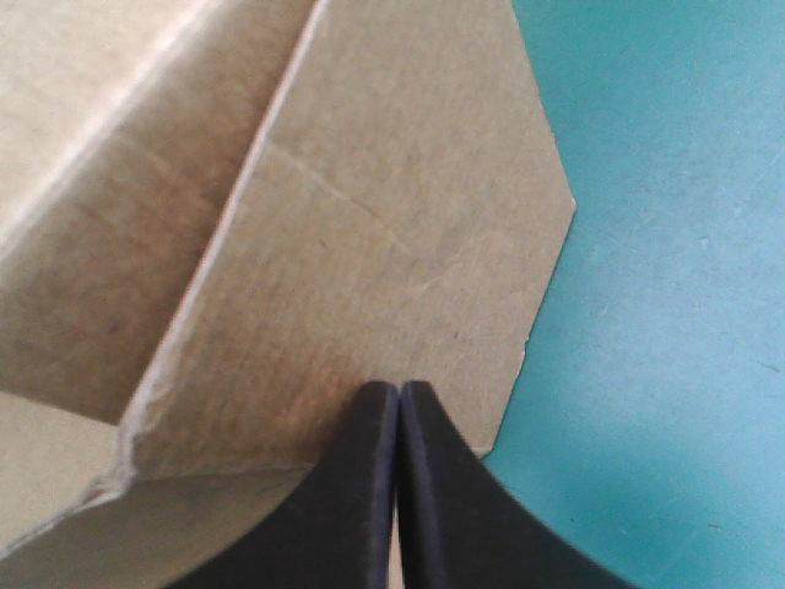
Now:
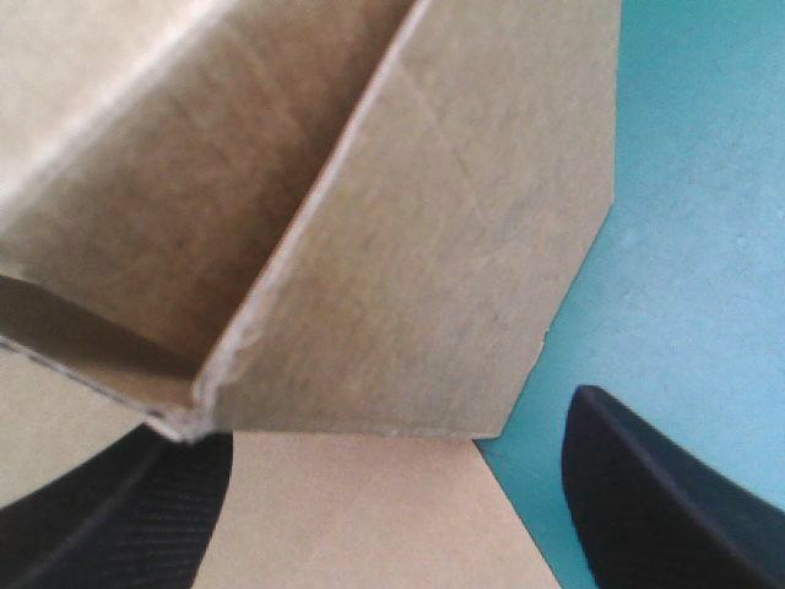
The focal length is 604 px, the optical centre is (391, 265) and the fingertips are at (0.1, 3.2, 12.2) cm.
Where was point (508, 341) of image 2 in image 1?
[477, 355]
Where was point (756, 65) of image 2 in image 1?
[694, 73]
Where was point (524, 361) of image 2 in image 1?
[503, 371]
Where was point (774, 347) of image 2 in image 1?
[751, 343]
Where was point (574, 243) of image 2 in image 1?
[537, 254]
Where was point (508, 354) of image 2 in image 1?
[480, 367]
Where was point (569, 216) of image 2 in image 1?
[522, 231]
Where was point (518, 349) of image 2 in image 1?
[492, 361]
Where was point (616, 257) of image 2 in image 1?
[586, 274]
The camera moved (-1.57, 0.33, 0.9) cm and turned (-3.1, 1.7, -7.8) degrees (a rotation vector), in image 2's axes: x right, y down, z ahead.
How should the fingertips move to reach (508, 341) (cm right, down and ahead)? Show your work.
In image 1: (477, 355)
Lens distortion: small
Corrected for the turn = (477, 355) rotated by (3.1, -1.7, 7.8) degrees = (448, 331)
Parallax in x = 448 - 508 = -60 px
Pixels from centre = 448 - 391 = 57 px
Depth = (focal length · move right - pixels from centre · move ahead) / parallax = (604 · (-1.57) - 57 · 0.9) / (-60) = (-948.28 - 51.3) / (-60) = -999.58 / (-60) = 16.7 cm
Right of the camera = (x - centre x) · depth / focal length = (508 - 391) · 16.7 / 604 = 3.2 cm
Down from the camera = (y - centre y) · depth / focal length = (341 - 265) · 16.7 / 604 = 2.1 cm
From the fingertips = (right, down, depth) - fingertips = (3.2, 2.1, 16.7) - (0.1, 3.2, 12.2) = (3.1, -1.1, 4.5) cm
Between the fingers? no
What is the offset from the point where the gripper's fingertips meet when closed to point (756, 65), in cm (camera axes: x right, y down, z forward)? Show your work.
In image 1: (694, 73)
Lens distortion: small
Corrected for the turn = (694, 73) rotated by (3.1, -1.7, 7.8) degrees = (702, 82)
Parallax in x = 702 - 756 = -54 px
Pixels from centre = 702 - 391 = 311 px
Depth = (focal length · move right - pixels from centre · move ahead) / parallax = (604 · (-1.57) - 311 · 0.9) / (-54) = (-948.28 - 279.9) / (-54) = -1228.18 / (-54) = 22.7 cm
Right of the camera ≈ 13.5 cm
Down from the camera ≈ -7.5 cm
From the fingertips = (right, down, depth) - fingertips = (13.5, -7.5, 22.7) - (0.1, 3.2, 12.2) = (13.4, -10.7, 10.5) cm
Between the fingers? no
